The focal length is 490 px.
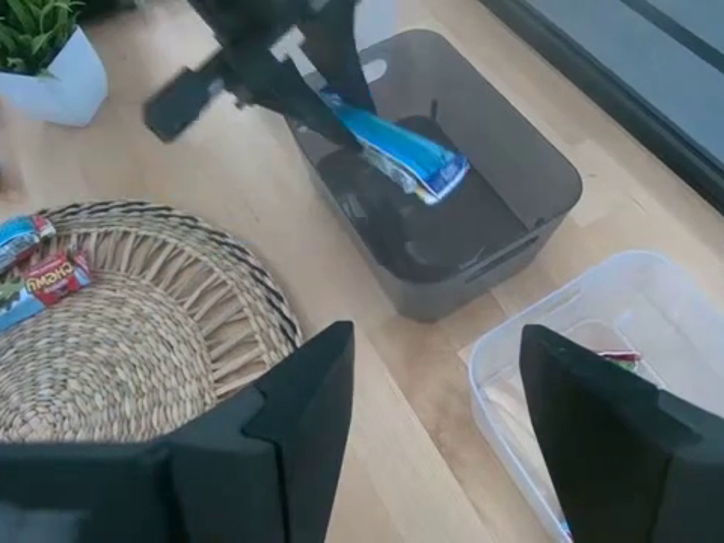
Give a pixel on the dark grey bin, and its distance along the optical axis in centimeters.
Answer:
[490,211], 38.7 centimeters

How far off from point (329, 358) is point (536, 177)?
0.296 metres

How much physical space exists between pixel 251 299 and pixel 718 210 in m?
0.372

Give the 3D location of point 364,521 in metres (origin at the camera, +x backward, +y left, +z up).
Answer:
(-0.295, -0.002, -0.151)

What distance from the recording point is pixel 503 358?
0.331 meters

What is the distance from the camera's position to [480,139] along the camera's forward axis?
1.254 feet

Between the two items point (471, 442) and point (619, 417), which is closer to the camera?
point (619, 417)

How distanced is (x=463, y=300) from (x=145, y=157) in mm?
312

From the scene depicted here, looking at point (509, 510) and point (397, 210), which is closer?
point (509, 510)

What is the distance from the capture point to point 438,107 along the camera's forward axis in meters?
0.420

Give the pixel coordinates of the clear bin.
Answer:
(634, 340)

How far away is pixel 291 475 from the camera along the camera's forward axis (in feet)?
0.210

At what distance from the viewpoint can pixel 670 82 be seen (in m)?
1.583

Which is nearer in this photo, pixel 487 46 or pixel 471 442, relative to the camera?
pixel 471 442

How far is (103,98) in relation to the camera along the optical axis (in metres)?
0.484

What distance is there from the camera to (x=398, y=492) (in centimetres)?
30.0

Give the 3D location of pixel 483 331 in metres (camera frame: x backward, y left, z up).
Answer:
(-0.345, -0.087, -0.043)

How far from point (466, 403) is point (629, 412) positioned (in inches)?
10.58

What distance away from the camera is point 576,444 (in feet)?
0.256
